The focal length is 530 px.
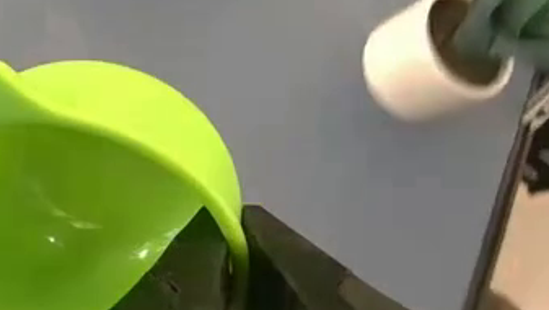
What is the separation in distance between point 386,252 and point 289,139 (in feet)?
0.415

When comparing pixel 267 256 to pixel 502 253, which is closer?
pixel 267 256

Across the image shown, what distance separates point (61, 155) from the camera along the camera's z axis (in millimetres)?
115

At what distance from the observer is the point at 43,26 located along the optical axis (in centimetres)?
35.4

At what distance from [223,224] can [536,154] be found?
767mm

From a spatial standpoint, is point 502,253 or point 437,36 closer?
point 437,36

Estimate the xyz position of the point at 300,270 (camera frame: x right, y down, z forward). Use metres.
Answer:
(0.003, 0.016, 0.078)

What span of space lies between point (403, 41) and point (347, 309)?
41.6cm

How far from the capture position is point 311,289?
0.071m

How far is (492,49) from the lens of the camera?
0.433 meters

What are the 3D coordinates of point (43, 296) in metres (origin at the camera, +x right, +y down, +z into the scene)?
(-0.055, 0.034, 0.120)

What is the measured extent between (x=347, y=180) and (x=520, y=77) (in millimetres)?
262

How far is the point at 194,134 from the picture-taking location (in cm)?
10.1

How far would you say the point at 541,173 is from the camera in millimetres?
797

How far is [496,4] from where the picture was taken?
1.308 feet

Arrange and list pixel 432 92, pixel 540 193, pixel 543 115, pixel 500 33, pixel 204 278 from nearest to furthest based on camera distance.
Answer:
1. pixel 204 278
2. pixel 500 33
3. pixel 432 92
4. pixel 543 115
5. pixel 540 193

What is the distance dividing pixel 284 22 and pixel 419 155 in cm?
17.3

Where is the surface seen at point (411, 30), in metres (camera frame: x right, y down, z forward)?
(0.109, -0.102, 0.451)

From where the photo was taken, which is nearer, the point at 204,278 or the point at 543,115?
the point at 204,278

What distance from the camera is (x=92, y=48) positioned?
370 mm

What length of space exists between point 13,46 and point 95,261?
0.274m

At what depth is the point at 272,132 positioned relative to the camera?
43.4 cm

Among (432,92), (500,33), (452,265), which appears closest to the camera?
(500,33)
